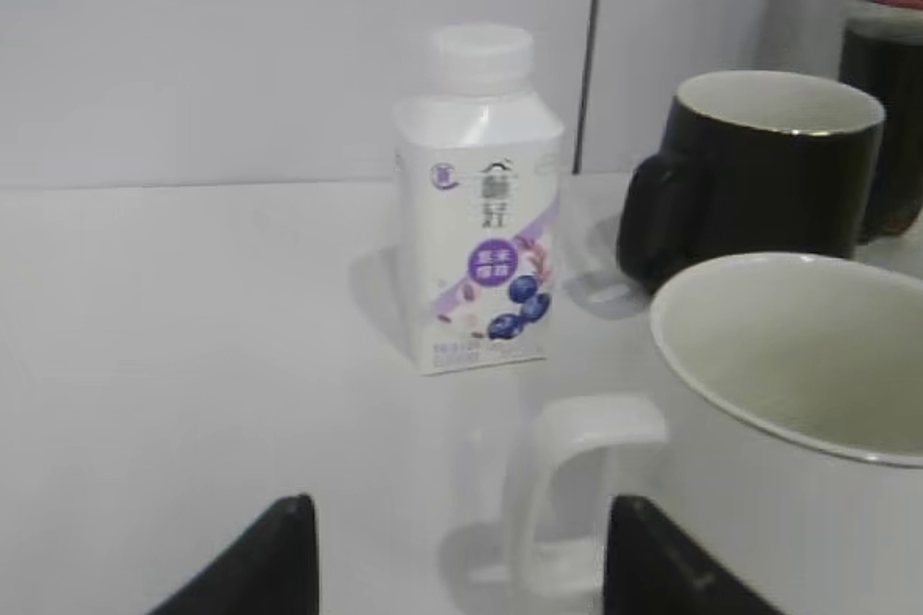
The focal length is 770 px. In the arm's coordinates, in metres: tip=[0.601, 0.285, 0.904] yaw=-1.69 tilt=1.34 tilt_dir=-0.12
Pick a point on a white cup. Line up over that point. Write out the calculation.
White cup: at (818, 420)
Going straight down, the gripper lands: below the image
Offset right in the image ~ 0.102 m
Offset up in the image ~ 0.084 m
Image right, in the arm's axes = (cos(yaw), sin(yaw)) = (cos(-1.69), sin(-1.69)) = (-0.119, -0.993)
Image up, in the arm's axes = (-sin(yaw), cos(yaw)) = (0.993, -0.119)
Move = offset right * image right + offset up * image up = 0.102 * (-0.119, -0.993) + 0.084 * (0.993, -0.119) = (0.071, -0.111) m
Target = tip + move = (0.601, 0.285) + (0.071, -0.111) = (0.672, 0.174) m
Distance to move = sqrt(0.071**2 + (-0.111)**2) = 0.132 m
Lined up before moving (within 0.02 m)? 0.132 >= 0.02, so no
